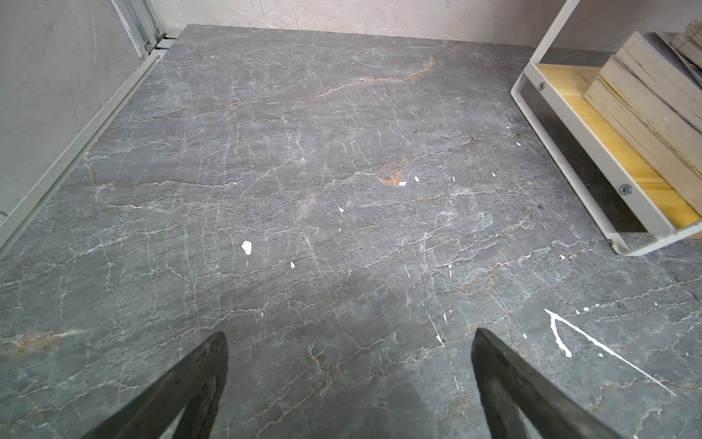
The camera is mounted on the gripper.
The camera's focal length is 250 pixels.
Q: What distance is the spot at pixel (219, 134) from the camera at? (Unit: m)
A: approximately 0.222 meters
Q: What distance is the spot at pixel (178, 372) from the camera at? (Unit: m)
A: approximately 0.074 meters
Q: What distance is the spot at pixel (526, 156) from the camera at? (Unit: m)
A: approximately 0.233 meters
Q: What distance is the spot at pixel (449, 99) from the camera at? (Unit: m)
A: approximately 0.278 meters
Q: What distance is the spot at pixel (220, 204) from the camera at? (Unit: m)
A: approximately 0.182 meters
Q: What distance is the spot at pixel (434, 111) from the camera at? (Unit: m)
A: approximately 0.263 meters
